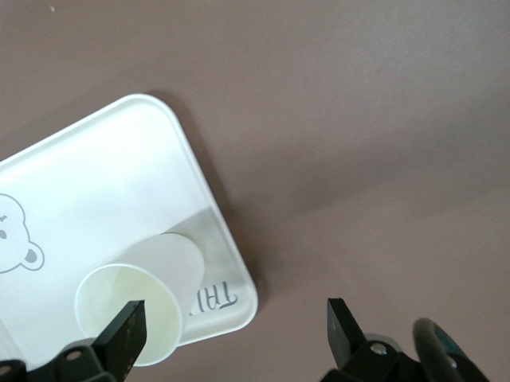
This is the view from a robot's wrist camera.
I want to touch the tray near column 96, row 200. How should I move, in my own frame?
a: right by 0.134 meters, up by 0.039 meters, forward by 0.120 meters
b: right by 0.134 meters, down by 0.039 meters, forward by 0.120 meters
c: left by 0.134 meters, down by 0.039 meters, forward by 0.120 meters
d: left by 0.134 meters, up by 0.039 meters, forward by 0.120 meters
d
How far must the jaws travel forward to reach the level of the cup near column 166, row 269?
a: 0.049 meters
b: 0.085 meters
c: 0.029 meters
a
How far should the hand move laterally to line up with the cup near column 166, row 269?
a: left by 0.051 meters
b: right by 0.051 meters
a
